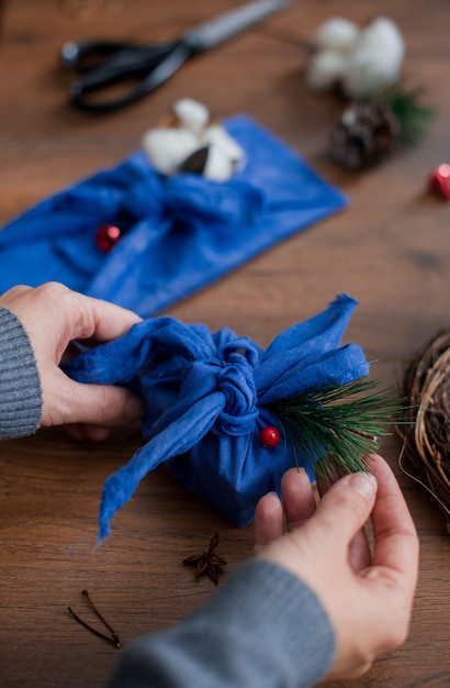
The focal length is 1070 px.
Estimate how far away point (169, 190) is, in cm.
83.1
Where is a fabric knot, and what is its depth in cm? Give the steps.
Location: (237, 399)
Endpoints: (236, 435), (238, 355)
Apparent size = sqrt((238 - 236)^2 + (435 - 355)^2) = 80 px
True size ≈ 4.9 cm
Distance from the camera = focal length * true size / apparent size = 1070 * 4.9 / 80 = 65.5 cm
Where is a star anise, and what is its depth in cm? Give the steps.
Location: (207, 562)
Endpoints: (195, 578), (217, 533)
Apparent size = sqrt((217 - 195)^2 + (578 - 533)^2) = 50 px
True size ≈ 3.1 cm
Distance from the camera = focal length * true size / apparent size = 1070 * 3.1 / 50 = 66.3 cm
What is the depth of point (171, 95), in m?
0.996
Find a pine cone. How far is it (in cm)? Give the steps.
Location: (363, 135)
Endpoints: (337, 162), (390, 111)
Apparent size = sqrt((390 - 337)^2 + (162 - 111)^2) = 74 px
True size ≈ 6.2 cm
Distance from the camera = focal length * true size / apparent size = 1070 * 6.2 / 74 = 89.6 cm
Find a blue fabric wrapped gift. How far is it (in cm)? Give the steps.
Location: (216, 402)
Endpoints: (107, 479), (359, 347)
Apparent size = sqrt((359 - 107)^2 + (479 - 347)^2) = 284 px
True size ≈ 17.9 cm
Distance from the camera = focal length * true size / apparent size = 1070 * 17.9 / 284 = 67.4 cm
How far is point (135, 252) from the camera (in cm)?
82.6
